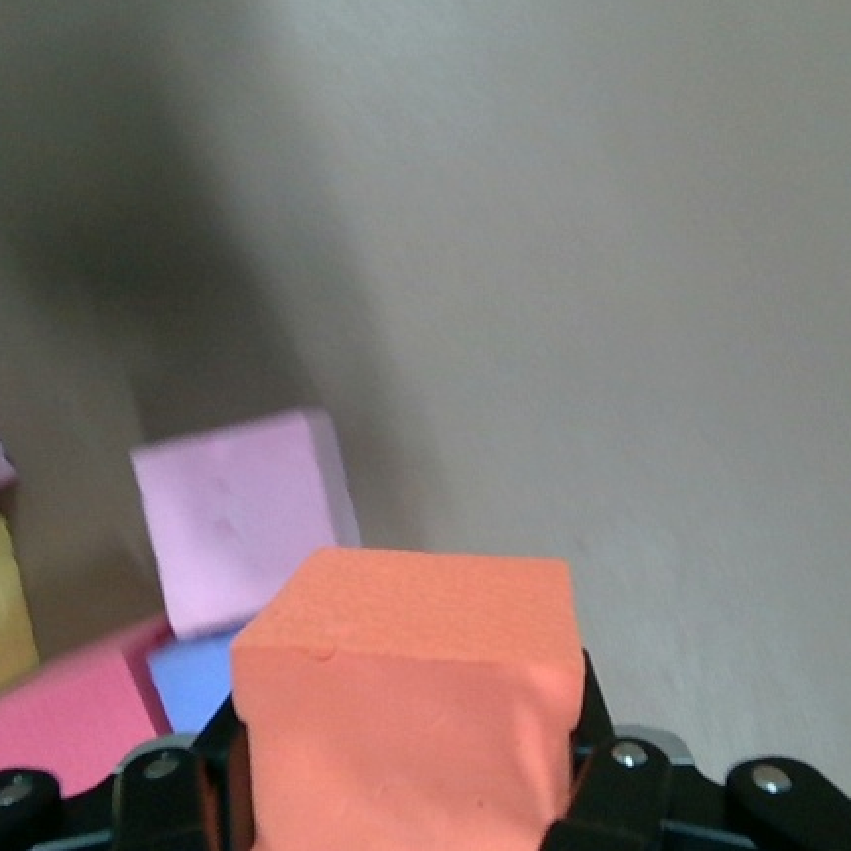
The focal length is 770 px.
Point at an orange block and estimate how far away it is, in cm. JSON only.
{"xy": [408, 684], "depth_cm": 12.6}
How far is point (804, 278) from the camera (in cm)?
32.0
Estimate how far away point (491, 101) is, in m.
0.318
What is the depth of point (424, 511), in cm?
31.2
